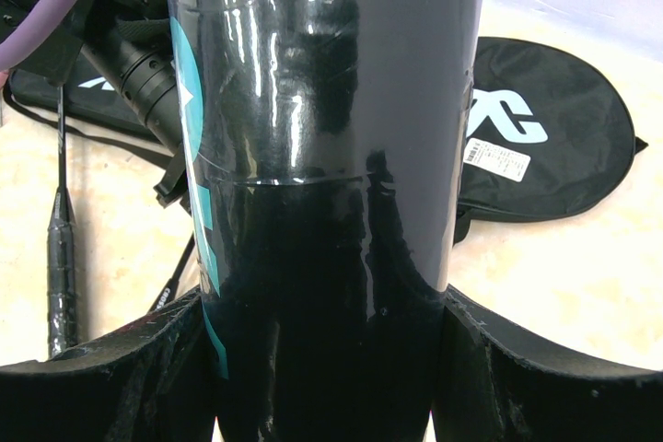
- Checking: how far is the tube @ column 325, row 82 from my camera right now in centimeters?
- The range from the camera to the tube @ column 325, row 82 is 7 centimetres.
